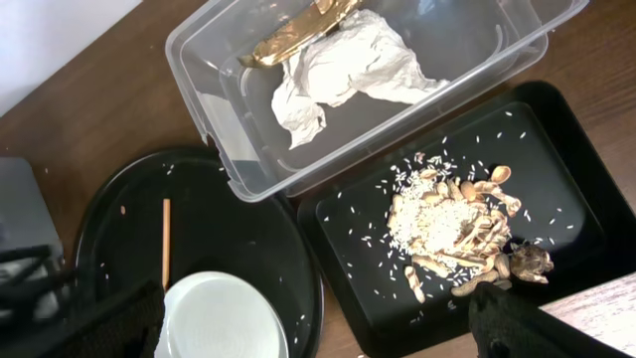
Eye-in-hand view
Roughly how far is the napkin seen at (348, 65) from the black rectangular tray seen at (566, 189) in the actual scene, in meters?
Somewhere around 0.251m.
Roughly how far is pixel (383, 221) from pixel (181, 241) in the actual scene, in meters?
Somewhere around 0.263m.
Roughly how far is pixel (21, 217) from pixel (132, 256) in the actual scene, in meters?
Somewhere around 0.171m.
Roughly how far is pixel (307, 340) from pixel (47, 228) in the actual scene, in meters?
Somewhere around 0.419m.
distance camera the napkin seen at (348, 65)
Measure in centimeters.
Maybe 34.2cm.
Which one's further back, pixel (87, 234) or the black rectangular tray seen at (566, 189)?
Pixel (87, 234) is farther.
